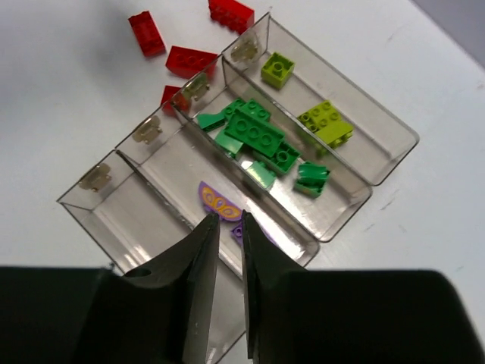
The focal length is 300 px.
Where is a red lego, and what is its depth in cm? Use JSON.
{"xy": [145, 30], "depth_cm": 40.4}
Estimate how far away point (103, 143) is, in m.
0.385
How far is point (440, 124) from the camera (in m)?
0.377
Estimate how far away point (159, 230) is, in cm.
35.7
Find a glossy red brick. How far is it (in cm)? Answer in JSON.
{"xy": [186, 62], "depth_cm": 39.1}
